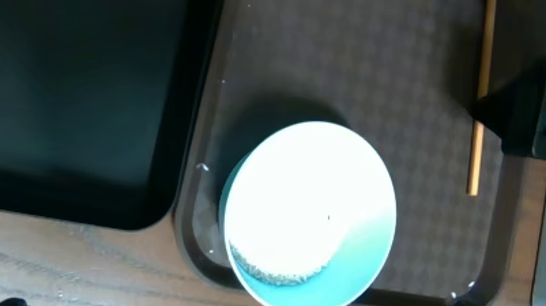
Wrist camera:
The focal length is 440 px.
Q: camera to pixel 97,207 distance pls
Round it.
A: Around 0.26 m.
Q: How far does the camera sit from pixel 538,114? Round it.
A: Roughly 0.29 m.
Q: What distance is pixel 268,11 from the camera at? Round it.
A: I'd say 0.31 m.
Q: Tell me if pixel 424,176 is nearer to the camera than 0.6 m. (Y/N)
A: Y
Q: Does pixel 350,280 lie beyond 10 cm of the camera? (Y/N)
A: Y
